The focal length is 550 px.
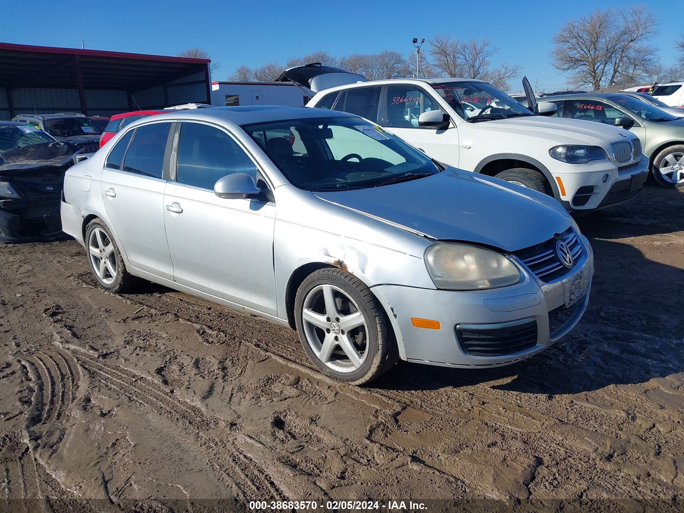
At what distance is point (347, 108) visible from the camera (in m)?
7.62

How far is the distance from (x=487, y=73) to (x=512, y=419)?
53426 millimetres

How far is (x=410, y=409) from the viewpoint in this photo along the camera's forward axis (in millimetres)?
3055

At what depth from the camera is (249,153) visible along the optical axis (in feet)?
12.3

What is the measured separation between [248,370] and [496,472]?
1724 mm

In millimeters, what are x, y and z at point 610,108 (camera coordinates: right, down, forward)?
(4713, -2607, 9688)

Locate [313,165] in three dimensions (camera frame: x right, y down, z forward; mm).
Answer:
(-193, -626, 3801)

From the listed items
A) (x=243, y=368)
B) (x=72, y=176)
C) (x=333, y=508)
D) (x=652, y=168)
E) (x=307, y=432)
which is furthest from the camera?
(x=652, y=168)

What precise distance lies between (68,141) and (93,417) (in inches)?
384

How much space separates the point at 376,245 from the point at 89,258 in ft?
11.5

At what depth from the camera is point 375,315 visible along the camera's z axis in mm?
2984

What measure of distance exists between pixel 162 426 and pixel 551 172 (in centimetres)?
476

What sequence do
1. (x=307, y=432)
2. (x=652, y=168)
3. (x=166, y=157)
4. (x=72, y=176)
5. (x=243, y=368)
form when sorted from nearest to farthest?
(x=307, y=432), (x=243, y=368), (x=166, y=157), (x=72, y=176), (x=652, y=168)

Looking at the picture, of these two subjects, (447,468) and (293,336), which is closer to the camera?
(447,468)

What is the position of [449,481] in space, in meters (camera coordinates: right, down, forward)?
(0.48, 1.00, 2.46)

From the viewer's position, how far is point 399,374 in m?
3.44

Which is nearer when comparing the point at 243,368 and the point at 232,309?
the point at 243,368

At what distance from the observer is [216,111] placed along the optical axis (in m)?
4.27

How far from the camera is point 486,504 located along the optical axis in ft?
7.59

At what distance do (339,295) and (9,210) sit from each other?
564 centimetres

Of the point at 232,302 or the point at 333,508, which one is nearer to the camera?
the point at 333,508

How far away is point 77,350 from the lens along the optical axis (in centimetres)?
400

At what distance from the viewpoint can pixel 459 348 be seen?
9.49ft
